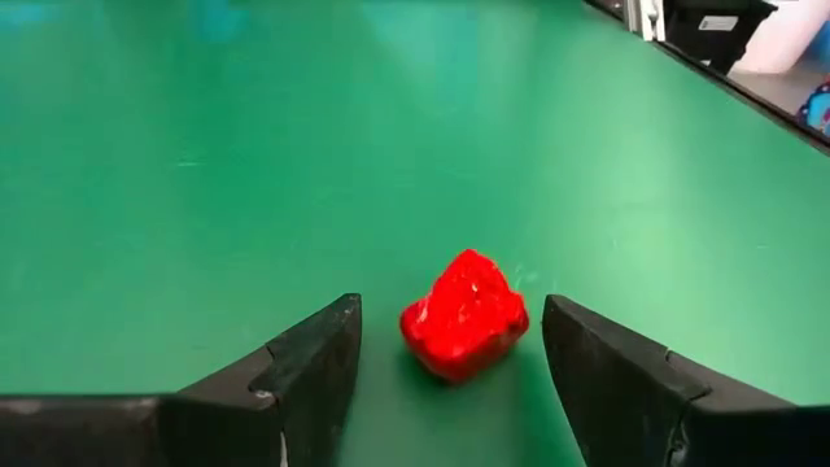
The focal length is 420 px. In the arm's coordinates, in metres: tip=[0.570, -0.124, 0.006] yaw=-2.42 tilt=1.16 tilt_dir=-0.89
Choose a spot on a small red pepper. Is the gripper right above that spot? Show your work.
Small red pepper: at (466, 315)
Spot straight below the gripper: (457, 312)
Error right in the image ~ 0.001 m
Error up in the image ~ -0.006 m
Image right, in the arm's axes = (cos(yaw), sin(yaw)) = (cos(-2.42), sin(-2.42)) = (-0.751, -0.661)
Image up, in the arm's axes = (-sin(yaw), cos(yaw)) = (0.661, -0.751)
Move = error right * image right + error up * image up = 0.001 * (-0.751, -0.661) + (-0.006) * (0.661, -0.751) = (-0.005, 0.004) m
New position = tip + move = (0.570, -0.124) + (-0.005, 0.004) = (0.565, -0.120) m
Distance to move = sqrt((-0.005)**2 + 0.004**2) = 0.006 m
Lined up (within 0.02 m)? 0.006 < 0.02, so yes
